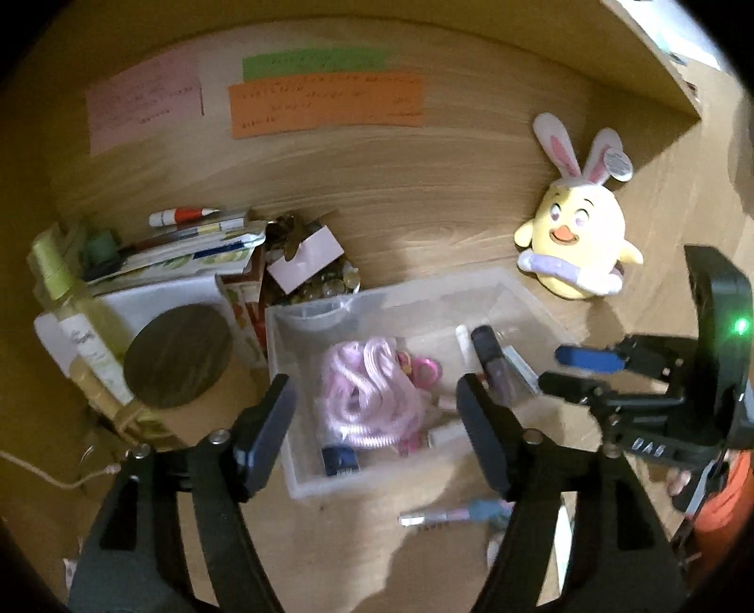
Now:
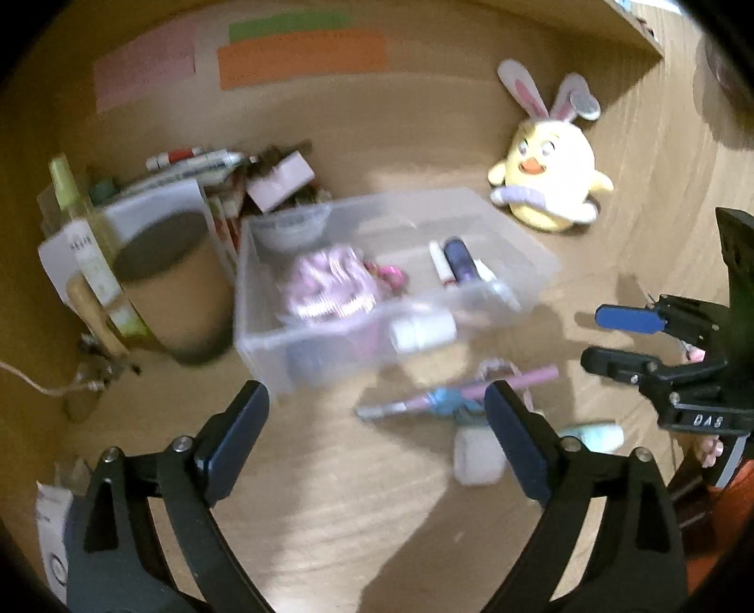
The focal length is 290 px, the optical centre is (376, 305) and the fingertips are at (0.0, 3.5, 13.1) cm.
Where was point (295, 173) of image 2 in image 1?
[322, 250]
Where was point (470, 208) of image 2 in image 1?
[500, 291]
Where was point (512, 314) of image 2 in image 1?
[541, 411]
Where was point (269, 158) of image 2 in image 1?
[292, 229]
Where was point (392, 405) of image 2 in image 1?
[432, 513]
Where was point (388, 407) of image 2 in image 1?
[428, 515]
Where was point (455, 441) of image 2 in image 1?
[489, 545]
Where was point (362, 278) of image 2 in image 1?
[396, 376]
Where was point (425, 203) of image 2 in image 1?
[456, 286]
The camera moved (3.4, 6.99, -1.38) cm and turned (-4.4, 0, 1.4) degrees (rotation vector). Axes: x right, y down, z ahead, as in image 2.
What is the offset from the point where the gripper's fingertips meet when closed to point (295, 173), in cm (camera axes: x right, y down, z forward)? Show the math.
Same point in image 1: (322, 250)
Lens distortion: too large to triangulate
Depth ≈ 28.5 cm
Right of the camera ≈ -8.9 cm
Down from the camera ≈ -14.4 cm
Offset = (right, down, depth) - fingertips = (-8.9, -14.4, 28.5) - (0.0, 3.5, 13.1) = (-8.9, -17.9, 15.4) cm
Would the fingertips close on that exact spot? no
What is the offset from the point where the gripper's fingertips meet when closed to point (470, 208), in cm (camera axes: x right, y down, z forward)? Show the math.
Same point in image 1: (500, 291)
Lens distortion: too large to triangulate
Depth ≈ 32.1 cm
Right of the camera ≈ 11.2 cm
Down from the camera ≈ -11.6 cm
Offset = (right, down, depth) - fingertips = (11.2, -11.6, 32.1) - (0.0, 3.5, 13.1) = (11.2, -15.1, 19.0) cm
Would the fingertips close on that exact spot? no
